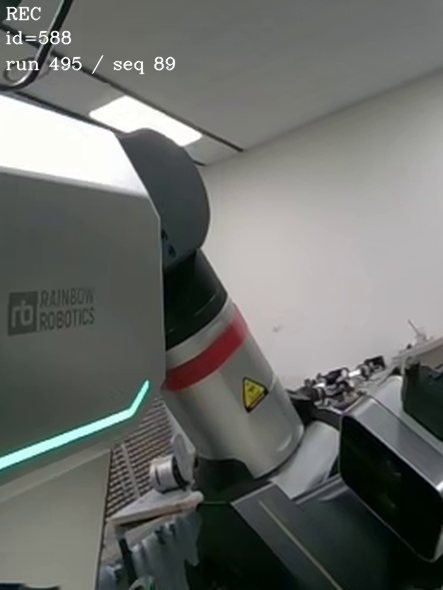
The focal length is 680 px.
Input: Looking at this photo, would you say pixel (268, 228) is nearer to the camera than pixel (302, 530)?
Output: No
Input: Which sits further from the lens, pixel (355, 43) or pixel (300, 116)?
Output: Pixel (300, 116)
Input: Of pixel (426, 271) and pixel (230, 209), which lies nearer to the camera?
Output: Pixel (426, 271)
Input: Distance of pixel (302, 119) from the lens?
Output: Around 5.61m
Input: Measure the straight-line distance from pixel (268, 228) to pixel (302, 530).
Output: Around 5.70m
